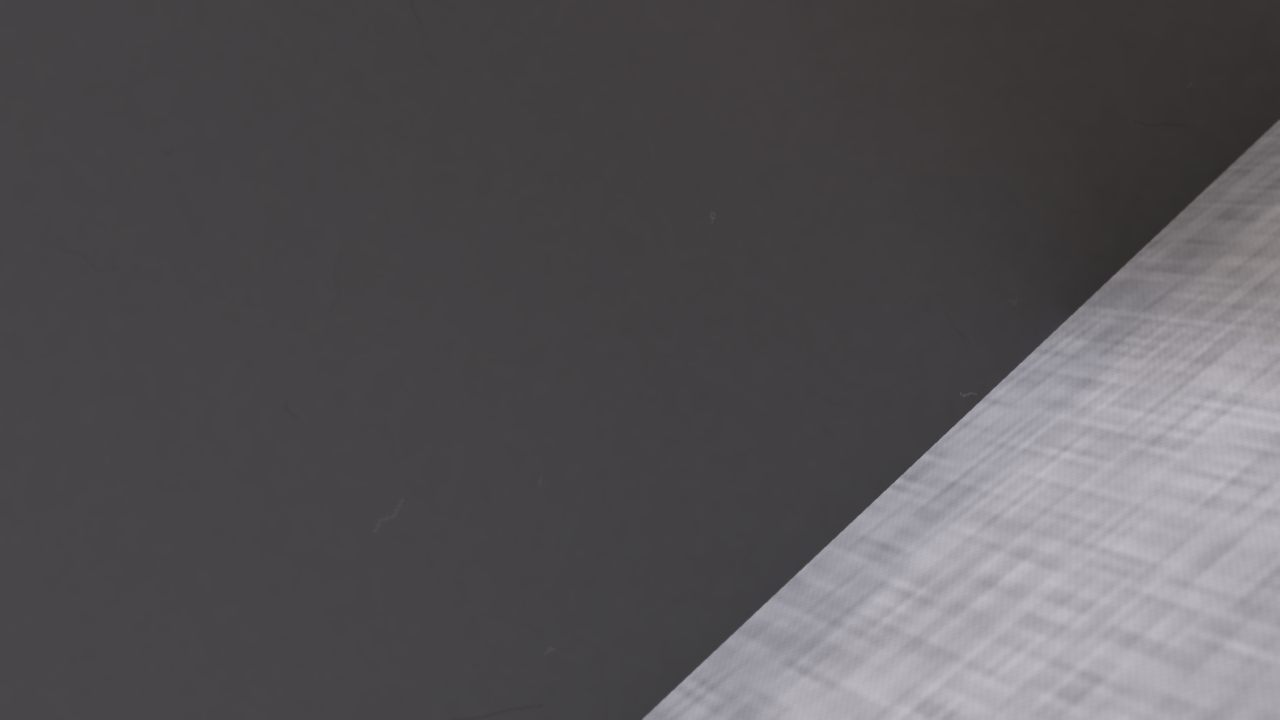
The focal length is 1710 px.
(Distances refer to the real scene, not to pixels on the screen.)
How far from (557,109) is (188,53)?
0.144ft

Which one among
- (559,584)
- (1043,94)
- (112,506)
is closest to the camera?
(112,506)

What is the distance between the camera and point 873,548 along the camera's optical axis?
0.217m

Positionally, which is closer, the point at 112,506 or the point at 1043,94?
the point at 112,506

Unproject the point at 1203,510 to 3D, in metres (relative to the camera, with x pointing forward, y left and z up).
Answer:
(0.191, -0.063, -0.017)

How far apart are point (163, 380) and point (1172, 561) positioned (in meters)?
0.108

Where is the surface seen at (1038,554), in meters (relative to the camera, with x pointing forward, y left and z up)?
(0.199, -0.046, -0.023)

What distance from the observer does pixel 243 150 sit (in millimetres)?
176

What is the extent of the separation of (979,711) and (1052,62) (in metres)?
0.106

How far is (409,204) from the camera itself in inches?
7.36

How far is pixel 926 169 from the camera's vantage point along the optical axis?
0.759ft

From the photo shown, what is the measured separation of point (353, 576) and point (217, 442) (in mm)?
21

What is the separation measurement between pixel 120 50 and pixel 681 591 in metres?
0.091

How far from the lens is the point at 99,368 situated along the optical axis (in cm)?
16.8

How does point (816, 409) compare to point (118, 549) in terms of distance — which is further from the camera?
point (816, 409)

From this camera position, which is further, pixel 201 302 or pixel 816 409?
pixel 816 409

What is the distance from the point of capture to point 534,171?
19.6 cm

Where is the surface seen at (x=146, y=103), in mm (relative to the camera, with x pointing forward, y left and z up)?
(170, 49, 25)

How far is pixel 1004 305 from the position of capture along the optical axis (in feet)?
0.790

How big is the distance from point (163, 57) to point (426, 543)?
5.9 cm

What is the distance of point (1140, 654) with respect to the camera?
17.4cm

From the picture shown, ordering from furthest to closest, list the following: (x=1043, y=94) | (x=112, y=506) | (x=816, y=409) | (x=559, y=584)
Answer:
1. (x=1043, y=94)
2. (x=816, y=409)
3. (x=559, y=584)
4. (x=112, y=506)

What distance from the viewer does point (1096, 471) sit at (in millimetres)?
209
